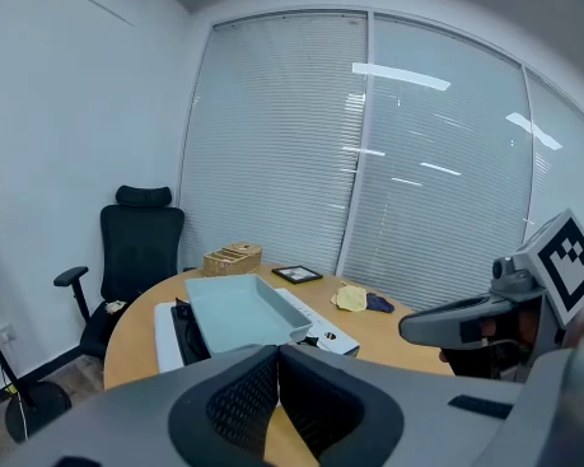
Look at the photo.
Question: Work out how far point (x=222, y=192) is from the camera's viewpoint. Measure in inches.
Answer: ~42.5 inches

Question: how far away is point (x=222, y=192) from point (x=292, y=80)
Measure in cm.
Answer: ~75.1 centimeters

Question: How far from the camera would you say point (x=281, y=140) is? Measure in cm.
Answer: ~98.2 centimeters

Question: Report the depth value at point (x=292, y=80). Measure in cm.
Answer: ~93.6 centimeters

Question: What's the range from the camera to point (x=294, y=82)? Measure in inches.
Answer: ~36.8 inches

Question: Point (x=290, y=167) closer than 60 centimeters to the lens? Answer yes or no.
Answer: no

